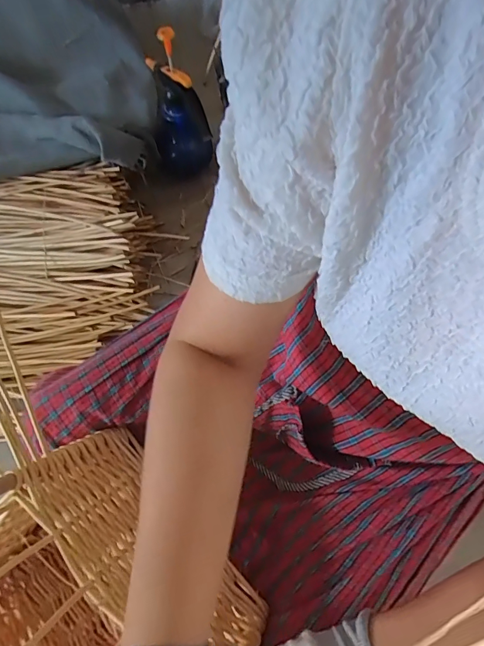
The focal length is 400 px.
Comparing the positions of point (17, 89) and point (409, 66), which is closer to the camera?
point (409, 66)

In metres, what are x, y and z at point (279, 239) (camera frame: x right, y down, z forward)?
(0.021, -0.047, 0.227)

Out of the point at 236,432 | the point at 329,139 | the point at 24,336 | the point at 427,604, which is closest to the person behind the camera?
the point at 329,139

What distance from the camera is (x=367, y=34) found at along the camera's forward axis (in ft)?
0.50

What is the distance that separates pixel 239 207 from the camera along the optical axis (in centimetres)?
22.4

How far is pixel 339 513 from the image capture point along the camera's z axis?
0.47 meters

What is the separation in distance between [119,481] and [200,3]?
4.095 ft

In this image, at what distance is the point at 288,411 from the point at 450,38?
367mm

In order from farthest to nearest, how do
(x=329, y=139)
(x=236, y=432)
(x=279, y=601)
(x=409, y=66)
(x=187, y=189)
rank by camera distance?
(x=187, y=189) → (x=279, y=601) → (x=236, y=432) → (x=329, y=139) → (x=409, y=66)

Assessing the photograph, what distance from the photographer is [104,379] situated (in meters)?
0.50

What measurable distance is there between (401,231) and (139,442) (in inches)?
17.39

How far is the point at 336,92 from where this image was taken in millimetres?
170

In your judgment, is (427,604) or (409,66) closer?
(409,66)

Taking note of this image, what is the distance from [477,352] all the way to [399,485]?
0.27m

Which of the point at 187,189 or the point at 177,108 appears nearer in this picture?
the point at 177,108

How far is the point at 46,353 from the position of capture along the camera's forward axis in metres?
0.83

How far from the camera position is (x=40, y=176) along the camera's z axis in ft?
2.75

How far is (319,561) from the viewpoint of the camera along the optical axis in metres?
0.45

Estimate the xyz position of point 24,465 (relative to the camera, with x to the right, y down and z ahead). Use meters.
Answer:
(-0.210, 0.137, 0.389)

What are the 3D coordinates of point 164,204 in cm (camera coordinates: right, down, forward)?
(-19.3, -29.6, 100.7)

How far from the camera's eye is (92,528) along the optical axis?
0.40 metres

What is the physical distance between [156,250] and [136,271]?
0.233 ft

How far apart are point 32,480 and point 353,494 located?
34.4cm
